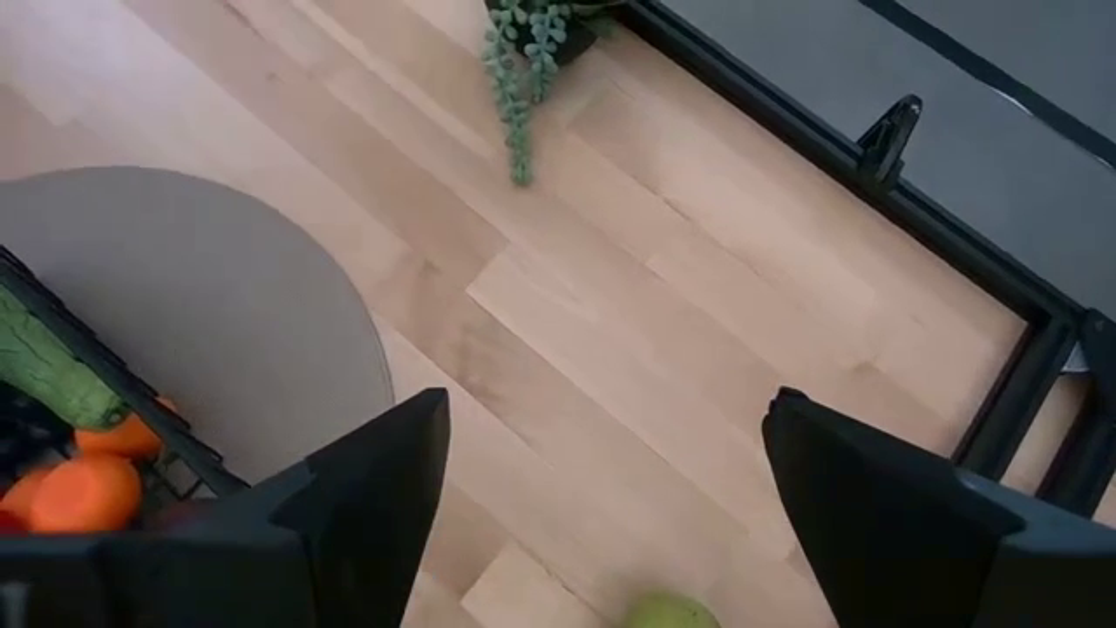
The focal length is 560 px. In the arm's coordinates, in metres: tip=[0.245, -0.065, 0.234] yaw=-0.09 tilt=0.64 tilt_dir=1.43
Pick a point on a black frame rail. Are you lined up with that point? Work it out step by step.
Black frame rail: at (862, 163)
Spot straight below the gripper: (565, 452)
Gap right in the image ≈ 0.223 m
Gap up in the image ≈ 0.210 m
Image right, in the arm's axes = (cos(yaw), sin(yaw)) = (cos(-0.09), sin(-0.09)) = (0.996, -0.090)
Image up, in the arm's axes = (-sin(yaw), cos(yaw)) = (0.090, 0.996)
Move = gap right · image right + gap up · image up = 0.223 · (0.996, -0.090) + 0.210 · (0.090, 0.996) = (0.241, 0.189) m
New position = tip + move = (0.245, -0.065) + (0.241, 0.189) = (0.486, 0.124) m
Length of the move = √(0.241² + 0.189²) = 0.306 m
Lined up (within 0.02 m)? 0.306 ≥ 0.02, so no
